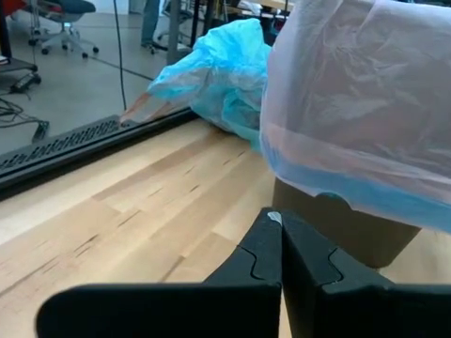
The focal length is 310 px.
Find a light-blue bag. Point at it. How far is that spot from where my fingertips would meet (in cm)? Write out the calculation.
Where the fingertips would meet: pixel (283, 225), depth ≈ 11.0 cm
Light-blue bag: pixel (216, 80), depth ≈ 45.9 cm
Forward = object depth - fingertip depth = 45.9 - 11.0 = 34.9 cm
Right of the fingertips ≈ -6.8 cm
Down from the fingertips ≈ -15.7 cm
Total distance = √(forward² + right² + down²) = √(34.9² + (-6.8)² + (-15.7)²) = 38.9 cm
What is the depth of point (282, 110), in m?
0.239
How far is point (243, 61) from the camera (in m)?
0.449
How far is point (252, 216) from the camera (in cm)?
35.3
